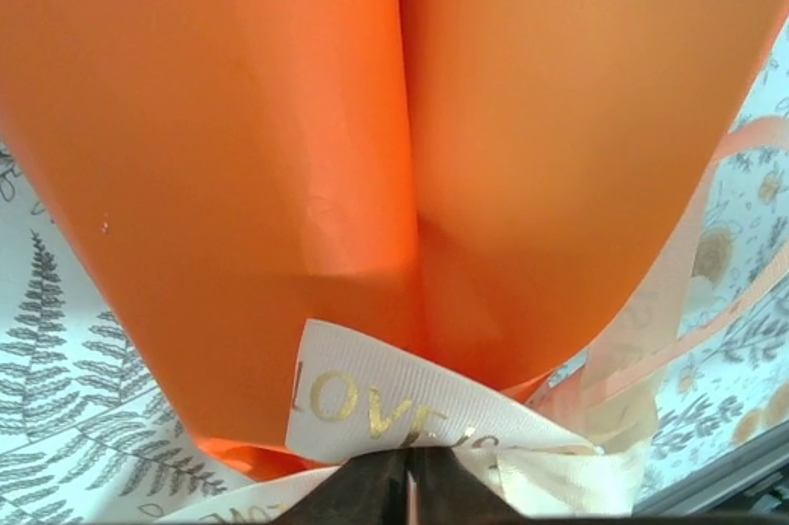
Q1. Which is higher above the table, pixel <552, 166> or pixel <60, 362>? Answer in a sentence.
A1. It's pixel <552, 166>.

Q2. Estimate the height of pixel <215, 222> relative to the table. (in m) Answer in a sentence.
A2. It's 0.066 m up.

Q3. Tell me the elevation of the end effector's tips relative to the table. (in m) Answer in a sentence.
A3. The tips are 0.059 m up.

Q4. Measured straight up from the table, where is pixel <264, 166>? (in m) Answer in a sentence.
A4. It's 0.072 m up.

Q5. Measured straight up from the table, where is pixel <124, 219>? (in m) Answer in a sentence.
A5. It's 0.058 m up.

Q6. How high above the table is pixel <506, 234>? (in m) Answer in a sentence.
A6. Its height is 0.080 m.

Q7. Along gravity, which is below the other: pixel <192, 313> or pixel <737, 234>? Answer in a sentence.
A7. It's pixel <737, 234>.

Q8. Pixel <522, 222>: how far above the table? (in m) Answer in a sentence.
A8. It's 0.082 m up.

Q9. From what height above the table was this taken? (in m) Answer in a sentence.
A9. The camera is at 0.166 m.

